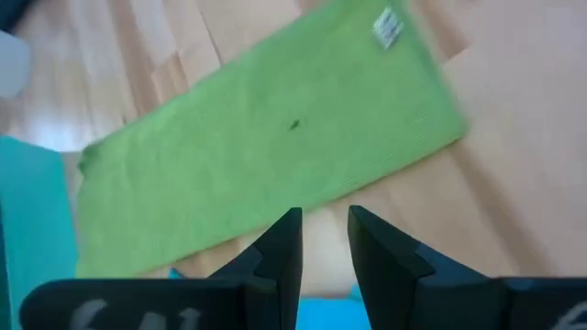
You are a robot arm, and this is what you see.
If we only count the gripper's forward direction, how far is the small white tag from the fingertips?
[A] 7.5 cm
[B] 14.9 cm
B
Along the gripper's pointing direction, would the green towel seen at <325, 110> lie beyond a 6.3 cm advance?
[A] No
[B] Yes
B
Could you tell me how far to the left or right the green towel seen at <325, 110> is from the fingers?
1.2 cm to the right
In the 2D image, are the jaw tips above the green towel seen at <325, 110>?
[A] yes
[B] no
B
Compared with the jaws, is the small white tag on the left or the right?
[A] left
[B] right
B
